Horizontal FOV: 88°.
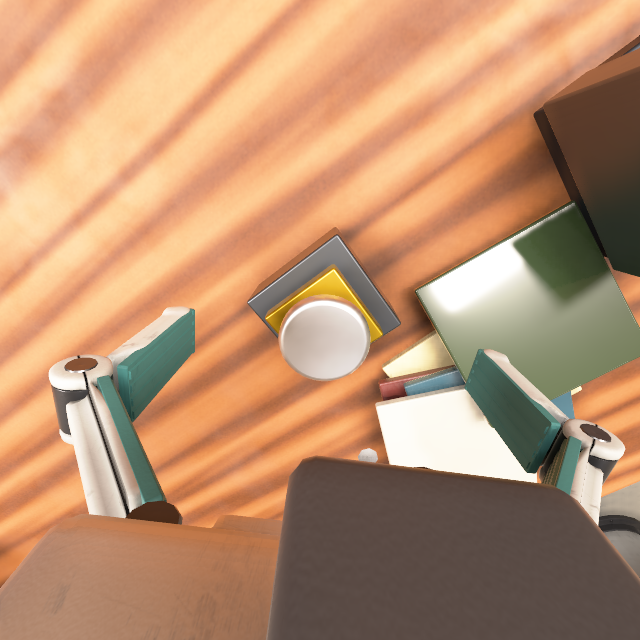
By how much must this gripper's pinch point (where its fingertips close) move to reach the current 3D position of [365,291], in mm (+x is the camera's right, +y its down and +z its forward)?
(24, -35, 56)

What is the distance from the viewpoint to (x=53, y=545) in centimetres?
4.2

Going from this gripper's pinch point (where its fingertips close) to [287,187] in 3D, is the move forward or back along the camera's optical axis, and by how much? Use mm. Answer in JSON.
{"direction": "forward", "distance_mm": 74}

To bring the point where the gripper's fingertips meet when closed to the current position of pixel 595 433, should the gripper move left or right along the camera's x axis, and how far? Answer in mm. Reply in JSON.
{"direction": "right", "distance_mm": 86}

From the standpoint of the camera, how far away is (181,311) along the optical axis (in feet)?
0.510

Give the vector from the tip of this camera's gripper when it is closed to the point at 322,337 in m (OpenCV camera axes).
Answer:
(-0.006, -0.005, 0.017)

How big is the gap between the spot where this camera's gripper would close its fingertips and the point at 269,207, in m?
0.136

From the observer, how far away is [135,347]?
0.121 meters

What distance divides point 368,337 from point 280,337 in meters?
0.051

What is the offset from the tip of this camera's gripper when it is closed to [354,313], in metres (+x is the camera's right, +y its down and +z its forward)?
(0.011, -0.019, 0.011)

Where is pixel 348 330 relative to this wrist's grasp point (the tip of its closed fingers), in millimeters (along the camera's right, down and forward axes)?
(8, -9, 15)

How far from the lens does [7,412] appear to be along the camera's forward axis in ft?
1.075

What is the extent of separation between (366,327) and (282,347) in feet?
0.163

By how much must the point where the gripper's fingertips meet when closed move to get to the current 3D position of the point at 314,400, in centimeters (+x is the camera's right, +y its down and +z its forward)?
(-1.3, 6.2, 14.4)

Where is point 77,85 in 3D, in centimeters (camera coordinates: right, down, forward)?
(-16.5, -15.9, 22.4)

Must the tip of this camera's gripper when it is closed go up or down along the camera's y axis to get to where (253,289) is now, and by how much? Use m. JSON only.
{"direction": "up", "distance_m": 0.041}

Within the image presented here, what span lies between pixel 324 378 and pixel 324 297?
50 mm

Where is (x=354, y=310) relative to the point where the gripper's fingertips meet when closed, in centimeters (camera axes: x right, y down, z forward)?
(1.1, -2.0, 1.2)

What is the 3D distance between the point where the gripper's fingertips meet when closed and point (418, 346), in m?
0.136

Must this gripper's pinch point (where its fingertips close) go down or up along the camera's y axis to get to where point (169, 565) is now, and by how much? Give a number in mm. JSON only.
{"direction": "down", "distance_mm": 16}
